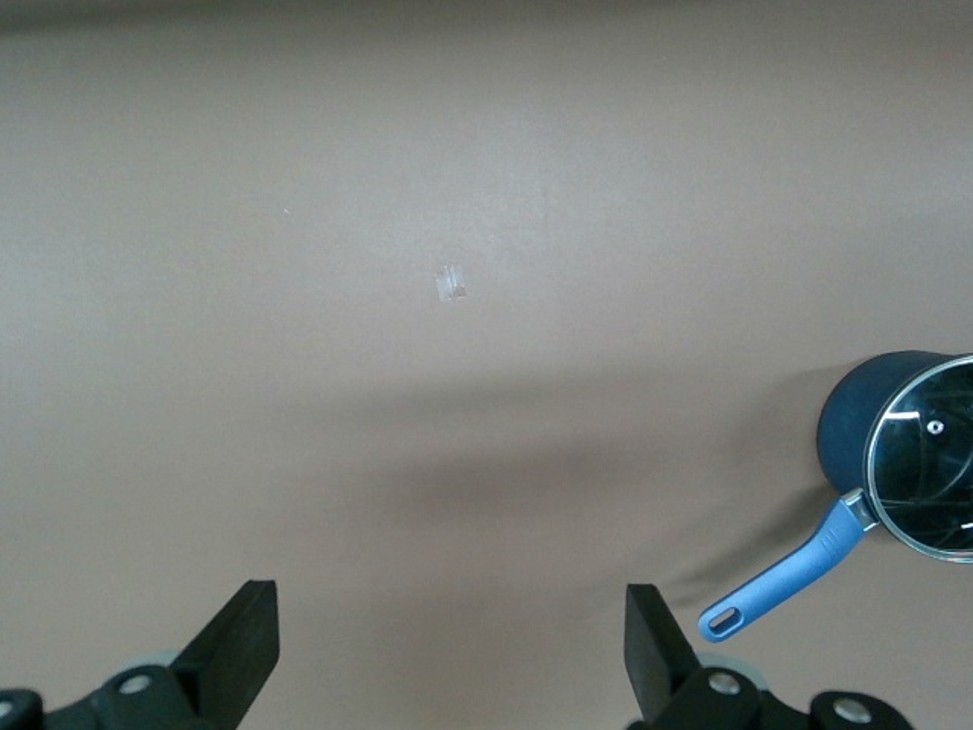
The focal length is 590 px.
To line up with the handle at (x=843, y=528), the gripper must shift right.
The handle is at a depth of 47.8 centimetres.
